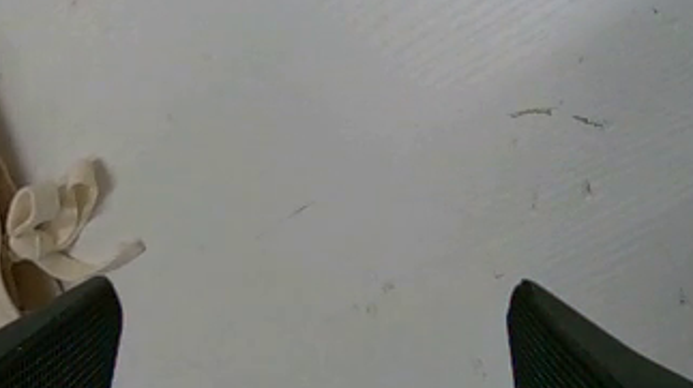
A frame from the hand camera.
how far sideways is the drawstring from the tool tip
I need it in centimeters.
Left by 14.3 cm.
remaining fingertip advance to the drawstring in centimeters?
Roughly 18.0 cm.
